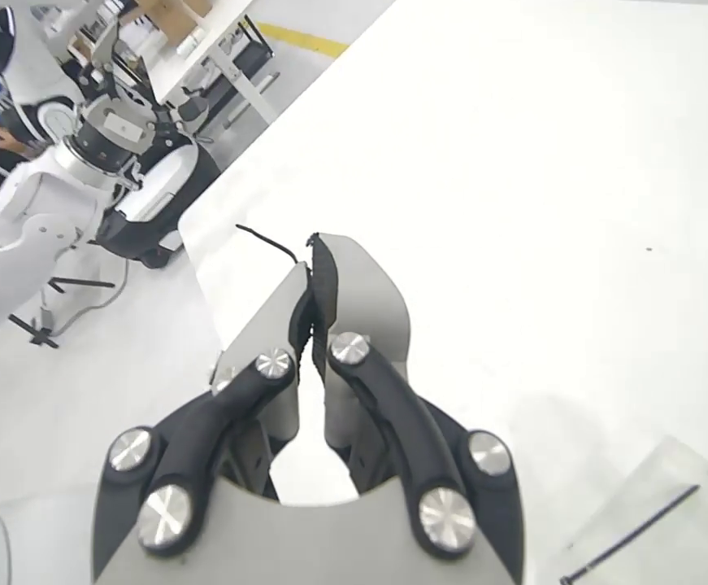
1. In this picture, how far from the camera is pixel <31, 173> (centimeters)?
Roughly 38 centimeters.
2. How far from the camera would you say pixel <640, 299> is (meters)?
Roughly 0.28 meters.
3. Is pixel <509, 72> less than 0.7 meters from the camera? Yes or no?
Yes.
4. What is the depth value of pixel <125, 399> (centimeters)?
Roughly 162 centimeters.
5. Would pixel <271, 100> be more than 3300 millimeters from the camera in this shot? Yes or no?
No.
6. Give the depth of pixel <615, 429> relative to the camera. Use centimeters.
Roughly 26 centimeters.
